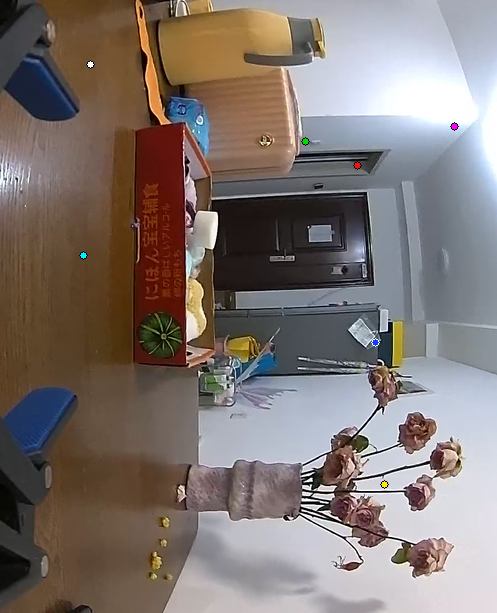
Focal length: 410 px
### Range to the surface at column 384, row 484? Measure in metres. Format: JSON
{"answer_m": 1.22}

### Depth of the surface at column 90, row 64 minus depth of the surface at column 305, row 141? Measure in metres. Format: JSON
{"answer_m": -3.03}

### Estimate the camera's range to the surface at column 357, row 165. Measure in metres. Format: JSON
{"answer_m": 4.22}

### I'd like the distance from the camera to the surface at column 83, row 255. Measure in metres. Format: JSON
{"answer_m": 0.37}

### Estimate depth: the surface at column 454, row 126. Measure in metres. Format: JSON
{"answer_m": 3.01}

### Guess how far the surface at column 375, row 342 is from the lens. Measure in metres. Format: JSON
{"answer_m": 3.31}

